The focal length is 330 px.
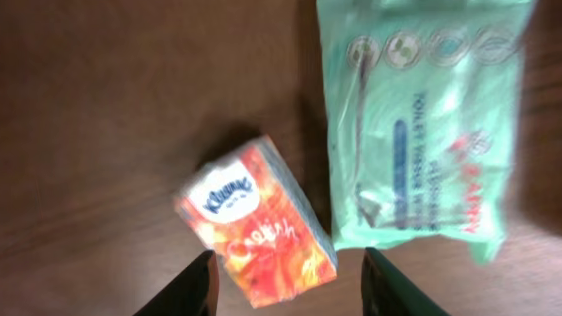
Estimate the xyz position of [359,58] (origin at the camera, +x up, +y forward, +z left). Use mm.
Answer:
(41, 131, -32)

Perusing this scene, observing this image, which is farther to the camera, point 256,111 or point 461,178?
point 256,111

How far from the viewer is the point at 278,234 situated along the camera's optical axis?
14.9cm

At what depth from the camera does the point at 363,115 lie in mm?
137

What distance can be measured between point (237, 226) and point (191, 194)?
0.081 ft

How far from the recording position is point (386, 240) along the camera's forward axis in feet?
0.505

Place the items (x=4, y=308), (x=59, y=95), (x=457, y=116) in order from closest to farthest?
(x=457, y=116) < (x=59, y=95) < (x=4, y=308)

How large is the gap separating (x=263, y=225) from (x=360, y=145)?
0.184ft

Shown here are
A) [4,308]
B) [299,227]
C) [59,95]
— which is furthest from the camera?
[4,308]

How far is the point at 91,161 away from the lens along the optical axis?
183 mm

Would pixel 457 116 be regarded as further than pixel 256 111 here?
No

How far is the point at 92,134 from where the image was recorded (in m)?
0.179

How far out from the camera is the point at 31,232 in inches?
7.83

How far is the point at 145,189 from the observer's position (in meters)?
0.185

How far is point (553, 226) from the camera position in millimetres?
170

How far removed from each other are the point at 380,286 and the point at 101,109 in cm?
16.5

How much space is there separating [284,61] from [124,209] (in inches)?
4.86

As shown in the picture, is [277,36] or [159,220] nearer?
[277,36]

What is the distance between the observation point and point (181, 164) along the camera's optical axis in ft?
0.588

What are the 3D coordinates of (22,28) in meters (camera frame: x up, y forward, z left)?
(0.066, 0.167, 0.131)

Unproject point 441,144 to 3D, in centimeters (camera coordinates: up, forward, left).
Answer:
(0.6, 13.2, -6.7)

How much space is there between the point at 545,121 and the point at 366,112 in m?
0.098

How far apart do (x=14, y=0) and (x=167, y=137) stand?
0.326 ft
